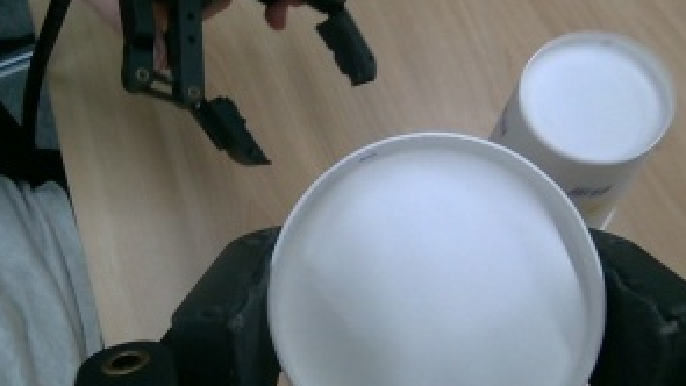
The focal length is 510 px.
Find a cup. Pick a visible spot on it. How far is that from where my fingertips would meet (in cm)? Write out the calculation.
Where the fingertips would meet: pixel (424, 266), depth ≈ 11.2 cm
Cup: pixel (587, 117), depth ≈ 18.3 cm
Ahead = object depth - fingertip depth = 18.3 - 11.2 = 7.1 cm
Right of the fingertips ≈ 6.5 cm
Down from the fingertips ≈ -5.0 cm
Total distance = √(ahead² + right² + down²) = √(7.1² + 6.5² + (-5.0)²) = 10.8 cm
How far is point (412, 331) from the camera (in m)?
0.08
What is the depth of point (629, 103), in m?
0.18
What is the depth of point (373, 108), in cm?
38.3
